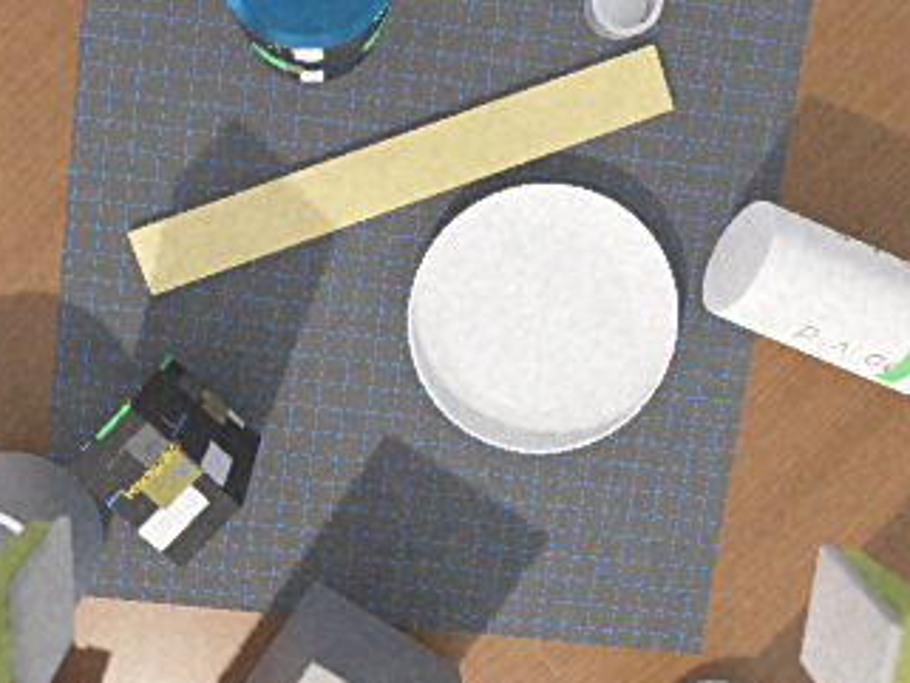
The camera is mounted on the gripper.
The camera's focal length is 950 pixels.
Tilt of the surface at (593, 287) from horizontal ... 0 degrees
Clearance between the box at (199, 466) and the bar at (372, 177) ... 0.031m
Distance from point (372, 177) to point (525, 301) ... 0.098m
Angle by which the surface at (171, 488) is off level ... 0 degrees
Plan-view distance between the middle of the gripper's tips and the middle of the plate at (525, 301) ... 0.091m
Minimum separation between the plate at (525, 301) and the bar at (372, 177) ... 0.012m
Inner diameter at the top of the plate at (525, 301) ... 0.130m
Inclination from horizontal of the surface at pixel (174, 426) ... 89 degrees
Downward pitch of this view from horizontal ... 78 degrees
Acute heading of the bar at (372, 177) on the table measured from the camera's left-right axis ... 19 degrees
